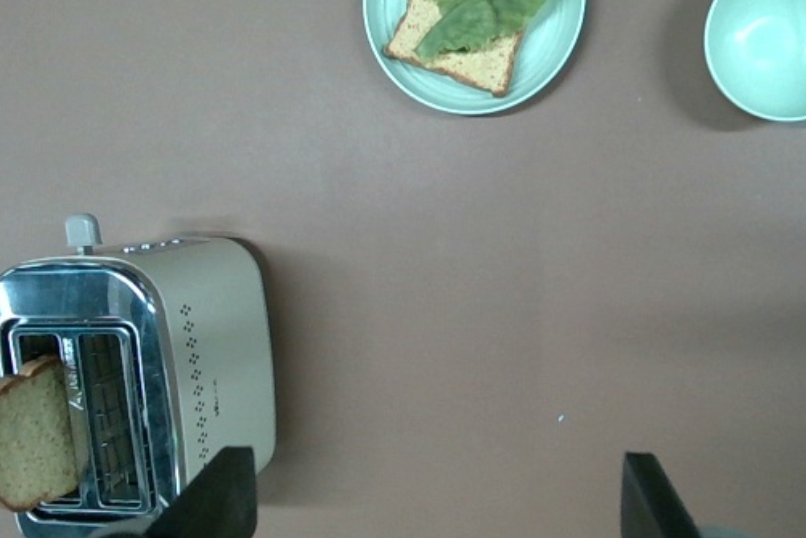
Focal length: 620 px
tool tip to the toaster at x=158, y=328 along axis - 295 mm
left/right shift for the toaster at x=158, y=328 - left by 229 mm
